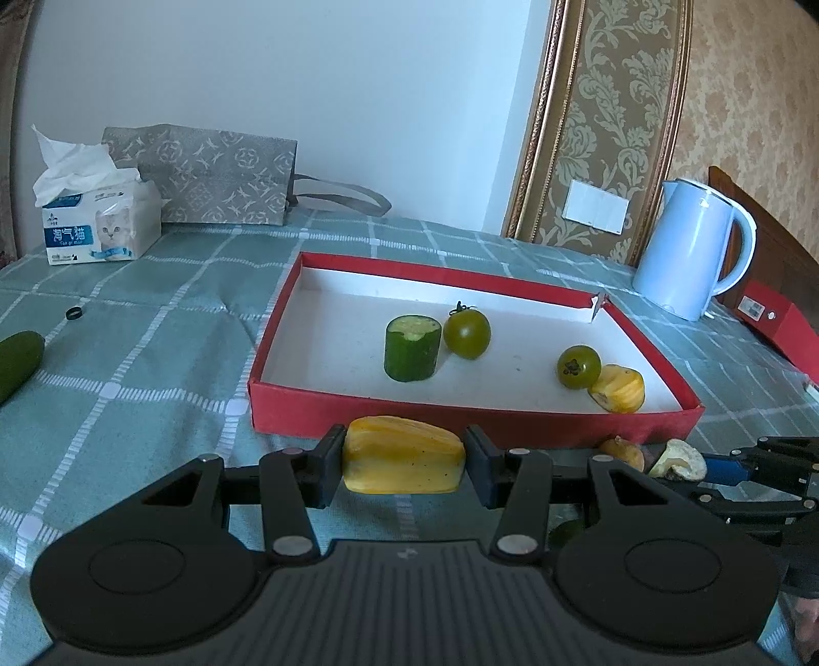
Can you tell whether the cucumber stub at (413, 336) is broader than 56 mm? Reply YES or NO.
NO.
How far away does the tissue box at (112, 223) sit from the point where this was shot?
Somewhere near 296 mm.
Taking depth into account, what's the distance between the cucumber stub at (413, 336) and the tissue box at (112, 223)?
roughly 338 mm
